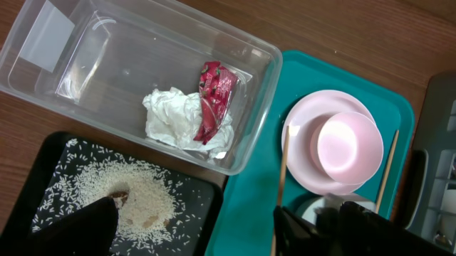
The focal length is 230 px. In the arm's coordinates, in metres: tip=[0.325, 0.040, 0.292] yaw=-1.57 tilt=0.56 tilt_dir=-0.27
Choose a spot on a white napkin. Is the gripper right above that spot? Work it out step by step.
White napkin: pixel (174, 118)
Going straight down, the gripper lands at: (200, 167)
Error right in the picture ≈ -0.038 m
Error up in the picture ≈ 0.069 m
Picture right, in the arm's axes = (cos(yaw), sin(yaw)) = (cos(-1.57), sin(-1.57)) = (0.001, -1.000)
Picture up, in the arm's axes = (-sin(yaw), cos(yaw)) = (1.000, 0.001)
Move = error right * picture right + error up * picture up = -0.038 * (0.001, -1.000) + 0.069 * (1.000, 0.001) = (0.069, 0.038) m
Target = tip + move = (0.325, 0.040) + (0.069, 0.038) = (0.394, 0.078) m
Length of the move = sqrt(0.069^2 + 0.038^2) = 0.079 m
Lined up (within 0.02 m)? 0.079 >= 0.02, so no
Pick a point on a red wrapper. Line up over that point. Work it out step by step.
Red wrapper: pixel (217, 79)
Going straight down, the gripper lands at: (200, 167)
Error right in the picture ≈ 0.025 m
Error up in the picture ≈ 0.132 m
Picture right, in the arm's axes = (cos(yaw), sin(yaw)) = (cos(-1.57), sin(-1.57)) = (0.001, -1.000)
Picture up, in the arm's axes = (-sin(yaw), cos(yaw)) = (1.000, 0.001)
Move = error right * picture right + error up * picture up = 0.025 * (0.001, -1.000) + 0.132 * (1.000, 0.001) = (0.132, -0.025) m
Target = tip + move = (0.325, 0.040) + (0.132, -0.025) = (0.457, 0.015) m
Length of the move = sqrt(0.132^2 + (-0.025)^2) = 0.134 m
Lined up to begin with (within 0.02 m)? 0.134 >= 0.02, so no
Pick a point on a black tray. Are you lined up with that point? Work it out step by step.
Black tray: pixel (54, 150)
Going straight down, the gripper lands at: (200, 167)
Error right in the picture ≈ -0.222 m
Error up in the picture ≈ 0.020 m
Picture right, in the arm's axes = (cos(yaw), sin(yaw)) = (cos(-1.57), sin(-1.57)) = (0.001, -1.000)
Picture up, in the arm's axes = (-sin(yaw), cos(yaw)) = (1.000, 0.001)
Move = error right * picture right + error up * picture up = -0.222 * (0.001, -1.000) + 0.020 * (1.000, 0.001) = (0.020, 0.222) m
Target = tip + move = (0.325, 0.040) + (0.020, 0.222) = (0.345, 0.262) m
Length of the move = sqrt(0.020^2 + 0.222^2) = 0.223 m
Lined up (within 0.02 m)? 0.223 >= 0.02, so no
